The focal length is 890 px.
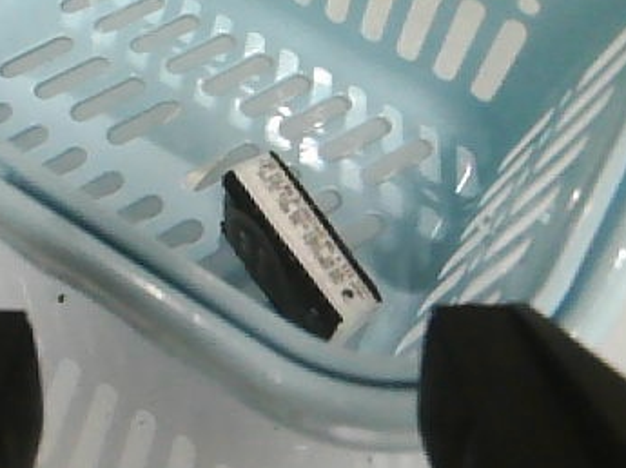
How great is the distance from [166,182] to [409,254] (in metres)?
0.112

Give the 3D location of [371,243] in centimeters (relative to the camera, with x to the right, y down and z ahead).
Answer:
(2.5, 0.4, 39.8)

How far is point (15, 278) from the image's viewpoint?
38.2 cm

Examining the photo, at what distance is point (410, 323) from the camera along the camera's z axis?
1.270 ft

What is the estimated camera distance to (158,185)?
15.64 inches

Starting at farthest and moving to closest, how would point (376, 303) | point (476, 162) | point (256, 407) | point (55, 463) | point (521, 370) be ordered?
point (476, 162) → point (55, 463) → point (376, 303) → point (256, 407) → point (521, 370)

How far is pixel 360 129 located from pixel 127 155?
0.109 m

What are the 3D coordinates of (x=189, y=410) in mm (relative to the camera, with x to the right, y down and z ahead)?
(-50, 71, 371)

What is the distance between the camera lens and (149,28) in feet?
1.409

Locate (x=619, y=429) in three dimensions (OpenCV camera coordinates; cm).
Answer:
(2.7, 1.7, 8.7)

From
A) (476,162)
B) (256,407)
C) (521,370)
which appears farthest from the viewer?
(476,162)

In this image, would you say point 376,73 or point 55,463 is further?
point 376,73

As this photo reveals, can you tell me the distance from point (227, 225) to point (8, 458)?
27.3cm

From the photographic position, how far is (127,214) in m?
0.390

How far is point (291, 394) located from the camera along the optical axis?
0.624 ft

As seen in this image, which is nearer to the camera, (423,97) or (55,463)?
(55,463)

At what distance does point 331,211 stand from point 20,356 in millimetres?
303

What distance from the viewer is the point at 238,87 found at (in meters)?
0.421

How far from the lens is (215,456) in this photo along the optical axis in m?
0.365

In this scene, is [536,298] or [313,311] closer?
[536,298]

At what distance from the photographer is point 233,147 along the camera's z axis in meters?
0.408

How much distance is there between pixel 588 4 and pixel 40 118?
0.783 feet

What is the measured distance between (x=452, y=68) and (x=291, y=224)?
0.118 m
